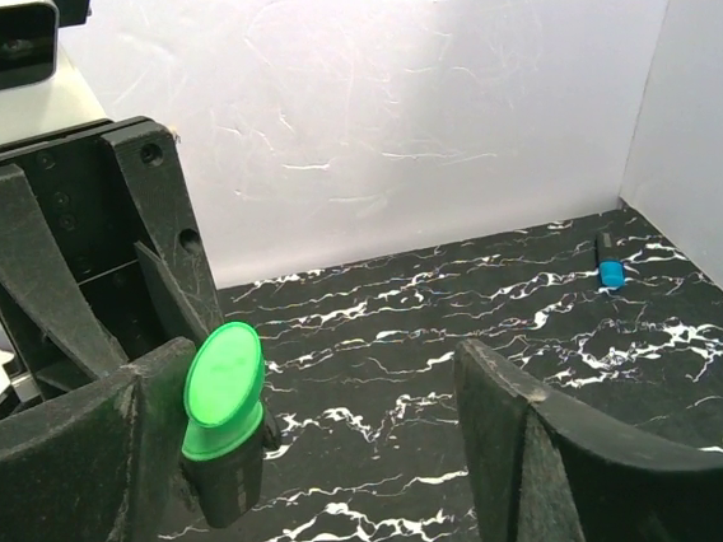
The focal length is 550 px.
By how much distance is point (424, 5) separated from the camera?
0.629 m

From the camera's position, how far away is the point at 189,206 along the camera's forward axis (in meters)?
0.200

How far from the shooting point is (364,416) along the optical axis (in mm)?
584

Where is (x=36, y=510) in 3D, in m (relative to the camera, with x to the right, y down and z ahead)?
(-0.043, 0.032, 0.071)

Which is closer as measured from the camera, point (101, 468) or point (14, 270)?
point (101, 468)

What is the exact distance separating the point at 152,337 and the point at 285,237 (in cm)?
55.3

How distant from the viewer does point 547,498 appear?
3.18 inches

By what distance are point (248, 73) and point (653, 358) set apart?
55.5 cm

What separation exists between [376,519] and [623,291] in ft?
1.393

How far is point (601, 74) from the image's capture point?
73.3cm

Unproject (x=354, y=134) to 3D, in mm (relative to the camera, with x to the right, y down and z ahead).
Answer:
(-9, -173, 705)

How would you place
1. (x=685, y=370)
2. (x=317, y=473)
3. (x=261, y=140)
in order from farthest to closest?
(x=261, y=140)
(x=685, y=370)
(x=317, y=473)

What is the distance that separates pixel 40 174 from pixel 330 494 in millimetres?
425

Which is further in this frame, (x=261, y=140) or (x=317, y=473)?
(x=261, y=140)

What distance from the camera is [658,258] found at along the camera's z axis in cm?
74.0

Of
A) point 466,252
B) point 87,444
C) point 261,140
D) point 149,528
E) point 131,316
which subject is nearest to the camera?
point 87,444

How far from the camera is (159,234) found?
7.58 inches

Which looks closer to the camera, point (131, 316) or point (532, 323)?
point (131, 316)

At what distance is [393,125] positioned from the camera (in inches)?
27.92

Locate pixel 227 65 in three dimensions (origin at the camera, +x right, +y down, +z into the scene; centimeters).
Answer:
(-15.1, -23.0, 62.0)

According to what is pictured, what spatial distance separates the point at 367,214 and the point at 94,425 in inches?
27.68

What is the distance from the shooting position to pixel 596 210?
2.785 feet

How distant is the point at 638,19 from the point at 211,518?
0.760 metres
